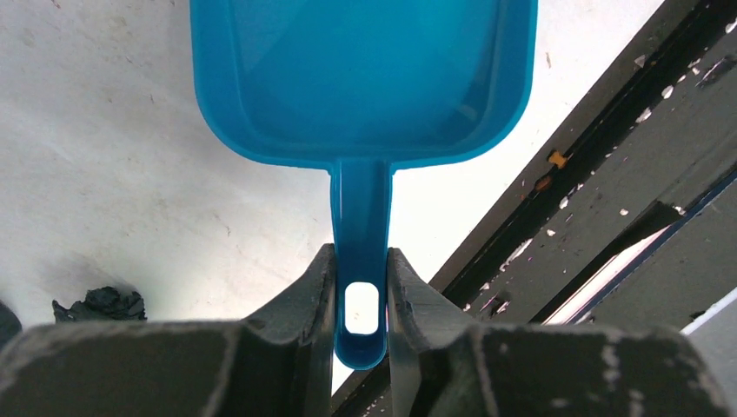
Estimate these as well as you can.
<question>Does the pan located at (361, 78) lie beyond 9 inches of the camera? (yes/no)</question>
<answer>no</answer>
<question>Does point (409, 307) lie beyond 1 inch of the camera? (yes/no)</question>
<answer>yes</answer>
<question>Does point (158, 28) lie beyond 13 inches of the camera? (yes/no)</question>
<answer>no</answer>
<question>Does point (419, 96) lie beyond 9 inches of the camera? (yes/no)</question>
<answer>no</answer>
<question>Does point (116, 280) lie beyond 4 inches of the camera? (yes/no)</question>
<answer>yes</answer>
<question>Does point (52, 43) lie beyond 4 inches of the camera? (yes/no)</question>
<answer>yes</answer>
